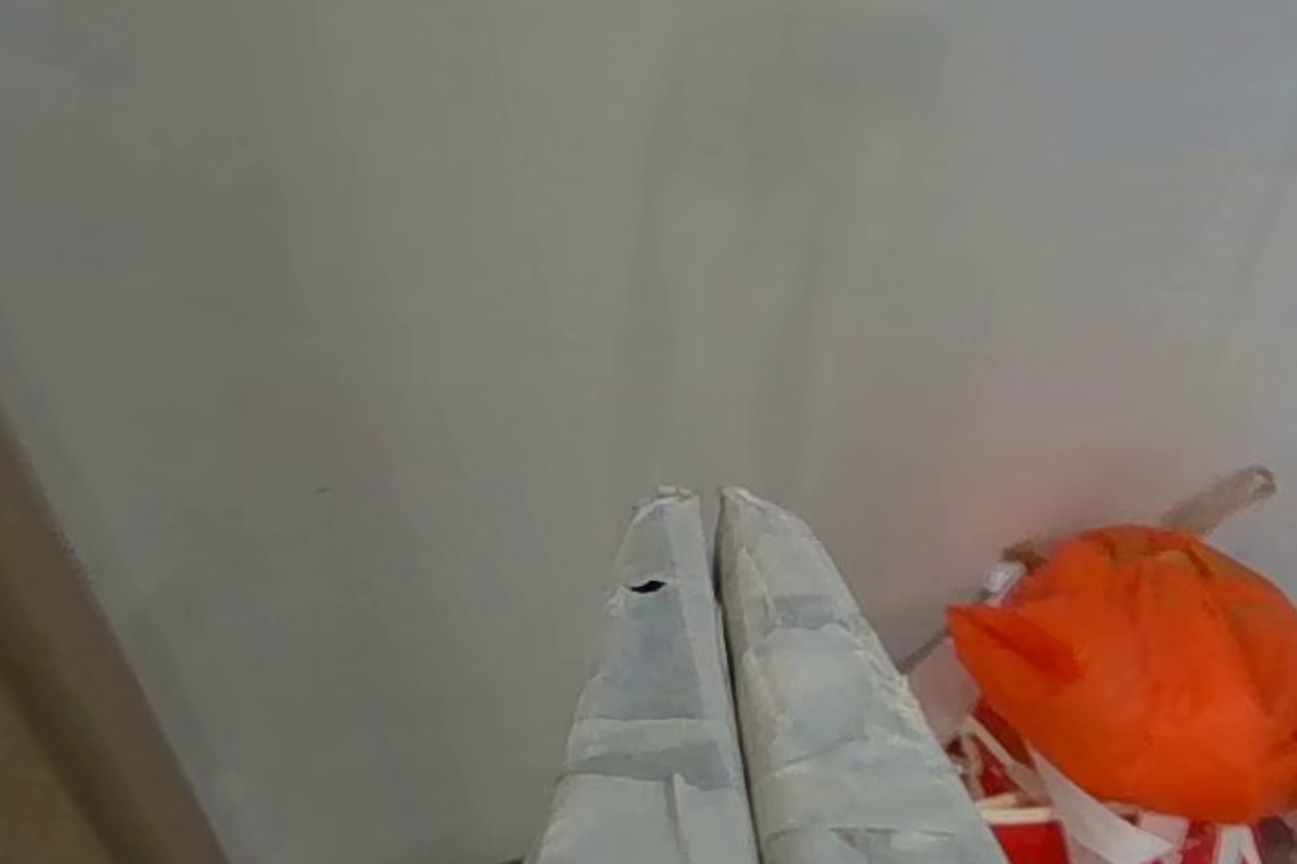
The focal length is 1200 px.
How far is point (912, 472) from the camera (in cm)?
72.5
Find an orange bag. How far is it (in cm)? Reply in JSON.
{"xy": [1151, 665], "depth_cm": 66.4}
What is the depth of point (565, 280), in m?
0.557
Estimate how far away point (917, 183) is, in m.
0.579
